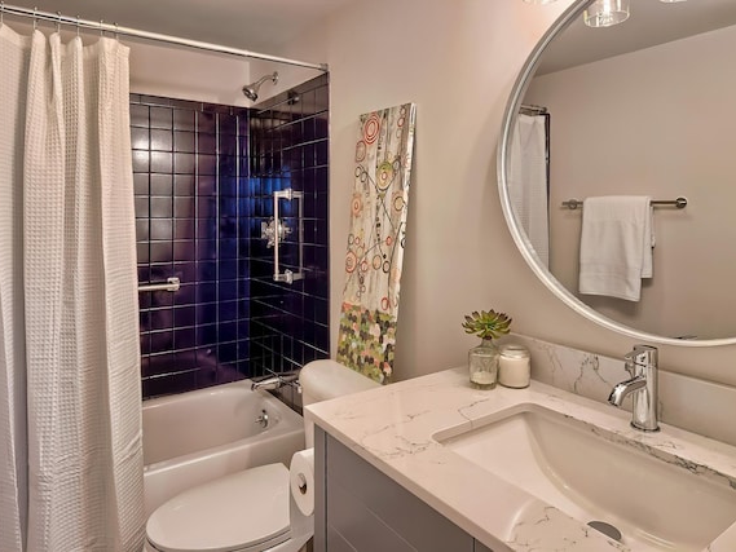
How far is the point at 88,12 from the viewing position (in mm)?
2291

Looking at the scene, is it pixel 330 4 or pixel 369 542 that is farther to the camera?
pixel 330 4

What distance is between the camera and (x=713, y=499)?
0.87m

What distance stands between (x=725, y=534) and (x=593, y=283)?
0.62 meters

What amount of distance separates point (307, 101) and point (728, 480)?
82.1 inches

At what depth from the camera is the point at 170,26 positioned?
244cm

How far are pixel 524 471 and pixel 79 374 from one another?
4.60ft

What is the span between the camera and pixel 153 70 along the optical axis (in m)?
2.61

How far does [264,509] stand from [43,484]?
0.69 metres

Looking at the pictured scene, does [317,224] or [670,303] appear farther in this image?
[317,224]

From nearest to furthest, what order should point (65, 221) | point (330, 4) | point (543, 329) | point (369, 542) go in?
1. point (369, 542)
2. point (543, 329)
3. point (65, 221)
4. point (330, 4)

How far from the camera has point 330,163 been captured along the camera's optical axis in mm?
2189

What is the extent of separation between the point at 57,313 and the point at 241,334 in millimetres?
1420

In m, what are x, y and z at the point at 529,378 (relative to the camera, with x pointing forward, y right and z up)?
(1.32, 0.42, -0.27)

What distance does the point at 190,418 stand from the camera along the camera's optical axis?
2.67 m

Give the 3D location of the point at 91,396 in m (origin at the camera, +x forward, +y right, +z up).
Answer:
(1.70, -0.92, -0.40)

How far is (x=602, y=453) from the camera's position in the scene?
104cm

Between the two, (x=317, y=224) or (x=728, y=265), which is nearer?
(x=728, y=265)

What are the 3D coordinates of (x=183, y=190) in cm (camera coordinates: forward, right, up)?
(270, -98, 45)

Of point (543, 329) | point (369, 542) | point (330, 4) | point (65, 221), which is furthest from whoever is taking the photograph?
point (330, 4)

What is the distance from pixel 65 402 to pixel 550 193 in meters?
1.61

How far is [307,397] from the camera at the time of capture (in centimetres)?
183

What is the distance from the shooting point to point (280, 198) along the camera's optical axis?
259 centimetres
